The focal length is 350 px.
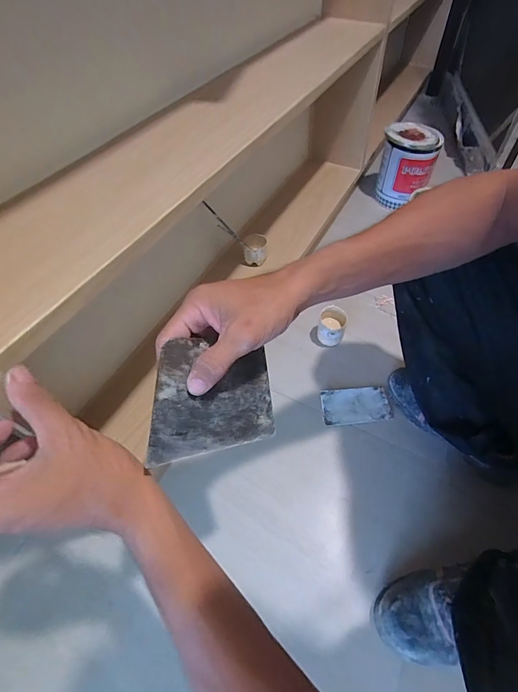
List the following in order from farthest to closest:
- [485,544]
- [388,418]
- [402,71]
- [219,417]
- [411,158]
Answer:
[402,71], [411,158], [388,418], [485,544], [219,417]

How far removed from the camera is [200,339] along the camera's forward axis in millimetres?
305

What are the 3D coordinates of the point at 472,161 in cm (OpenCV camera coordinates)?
(77.0, -66.5, 115.7)

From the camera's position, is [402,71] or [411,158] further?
[402,71]

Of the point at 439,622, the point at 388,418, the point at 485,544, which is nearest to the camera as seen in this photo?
the point at 439,622

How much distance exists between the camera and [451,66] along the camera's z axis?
1.774 meters

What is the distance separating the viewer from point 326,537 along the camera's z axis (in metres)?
0.594

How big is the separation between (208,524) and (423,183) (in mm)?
1098

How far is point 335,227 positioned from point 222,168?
69.4 cm

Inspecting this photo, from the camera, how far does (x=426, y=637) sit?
46.7 centimetres

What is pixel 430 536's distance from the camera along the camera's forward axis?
0.570m

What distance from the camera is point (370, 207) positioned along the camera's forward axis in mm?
1136

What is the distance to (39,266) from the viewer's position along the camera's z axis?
1.090ft

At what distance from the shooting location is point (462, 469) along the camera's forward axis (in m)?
0.627

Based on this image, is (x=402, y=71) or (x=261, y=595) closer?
(x=261, y=595)

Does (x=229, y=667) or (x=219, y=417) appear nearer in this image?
(x=229, y=667)

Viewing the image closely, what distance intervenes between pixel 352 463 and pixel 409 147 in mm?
902

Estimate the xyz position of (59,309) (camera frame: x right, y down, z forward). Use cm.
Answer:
(-16.2, -3.2, 30.6)

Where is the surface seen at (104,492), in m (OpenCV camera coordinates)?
(-0.105, 0.100, 0.261)

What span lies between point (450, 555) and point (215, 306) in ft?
1.857

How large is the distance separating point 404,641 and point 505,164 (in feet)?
4.105

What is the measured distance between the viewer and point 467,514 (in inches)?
22.87

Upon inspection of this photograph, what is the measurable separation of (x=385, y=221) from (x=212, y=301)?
178 mm
